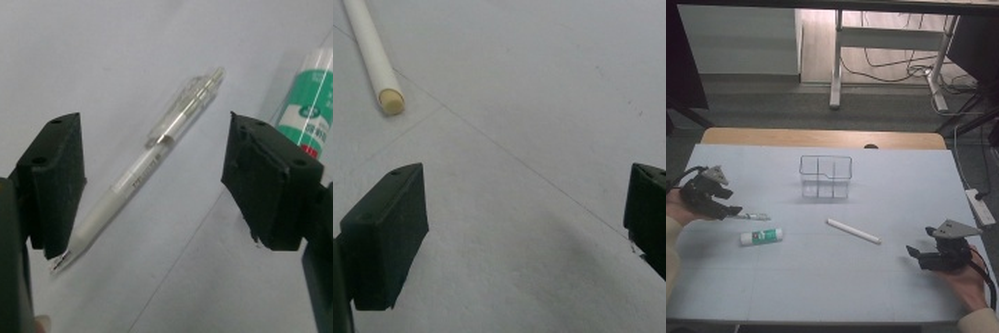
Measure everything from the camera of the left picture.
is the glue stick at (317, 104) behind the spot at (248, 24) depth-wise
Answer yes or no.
no

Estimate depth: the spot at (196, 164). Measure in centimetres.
The spot at (196, 164) sits about 17.5 centimetres away.

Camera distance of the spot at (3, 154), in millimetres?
Its depth is about 167 millimetres.

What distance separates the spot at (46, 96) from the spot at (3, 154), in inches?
About 1.7 inches apart.

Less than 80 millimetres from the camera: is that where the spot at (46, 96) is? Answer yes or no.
no

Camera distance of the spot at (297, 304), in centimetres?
The camera is 16.4 centimetres from the spot at (297, 304).

